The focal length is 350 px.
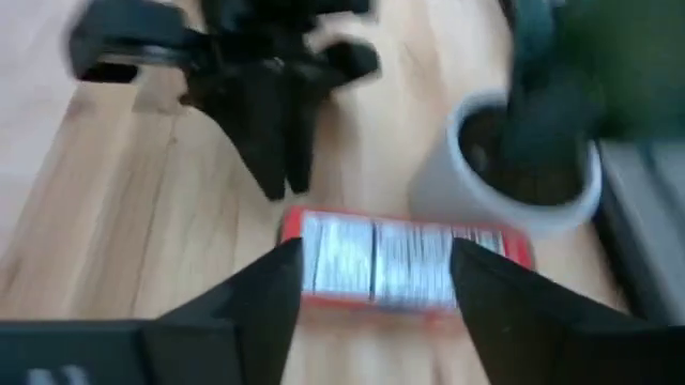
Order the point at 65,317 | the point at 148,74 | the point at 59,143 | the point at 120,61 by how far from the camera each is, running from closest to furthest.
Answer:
the point at 120,61
the point at 65,317
the point at 59,143
the point at 148,74

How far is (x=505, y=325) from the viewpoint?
0.248 feet

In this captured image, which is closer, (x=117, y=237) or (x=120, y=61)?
(x=120, y=61)

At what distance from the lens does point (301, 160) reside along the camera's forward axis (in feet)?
0.724

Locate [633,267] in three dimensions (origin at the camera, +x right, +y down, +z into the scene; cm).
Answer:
(21.7, 5.6, 26.0)

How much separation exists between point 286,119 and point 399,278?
4.29 inches

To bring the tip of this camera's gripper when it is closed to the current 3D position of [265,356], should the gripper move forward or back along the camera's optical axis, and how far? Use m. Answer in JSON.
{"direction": "back", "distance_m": 0.038}

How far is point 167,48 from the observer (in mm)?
152

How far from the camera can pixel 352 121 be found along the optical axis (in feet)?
1.008

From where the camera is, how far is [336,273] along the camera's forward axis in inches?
7.16

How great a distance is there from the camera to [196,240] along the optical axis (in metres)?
0.231

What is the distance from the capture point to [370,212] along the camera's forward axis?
0.262 metres

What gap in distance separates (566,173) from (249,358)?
20.9cm

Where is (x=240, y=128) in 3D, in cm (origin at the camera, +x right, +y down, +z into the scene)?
(-6.1, -3.8, 20.0)

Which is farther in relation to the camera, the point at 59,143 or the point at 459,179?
the point at 59,143

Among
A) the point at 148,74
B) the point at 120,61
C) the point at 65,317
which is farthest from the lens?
the point at 148,74

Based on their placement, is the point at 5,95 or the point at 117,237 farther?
the point at 5,95

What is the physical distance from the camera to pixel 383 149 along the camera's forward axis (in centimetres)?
29.7

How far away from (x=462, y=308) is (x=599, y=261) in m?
0.239

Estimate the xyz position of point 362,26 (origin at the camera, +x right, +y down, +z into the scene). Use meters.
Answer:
(0.018, -0.185, 0.382)

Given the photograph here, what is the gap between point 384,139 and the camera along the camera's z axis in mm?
302

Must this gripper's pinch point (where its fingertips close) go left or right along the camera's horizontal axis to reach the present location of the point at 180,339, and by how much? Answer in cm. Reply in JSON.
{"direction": "left", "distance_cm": 3.0}

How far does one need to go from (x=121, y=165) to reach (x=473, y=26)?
0.401m

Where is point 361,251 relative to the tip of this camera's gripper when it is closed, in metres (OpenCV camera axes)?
(-0.002, 0.013, 0.081)

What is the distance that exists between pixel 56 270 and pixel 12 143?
112 millimetres

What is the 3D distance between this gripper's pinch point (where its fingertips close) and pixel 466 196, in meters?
0.113

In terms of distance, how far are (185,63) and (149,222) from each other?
0.404ft
